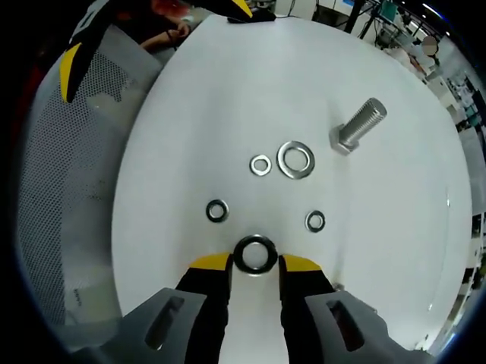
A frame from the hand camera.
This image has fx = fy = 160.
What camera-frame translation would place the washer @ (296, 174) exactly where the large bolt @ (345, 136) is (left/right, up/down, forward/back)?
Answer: Right: 4.8 cm / up: 3.6 cm / back: 1.1 cm.
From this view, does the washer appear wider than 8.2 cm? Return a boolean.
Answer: False
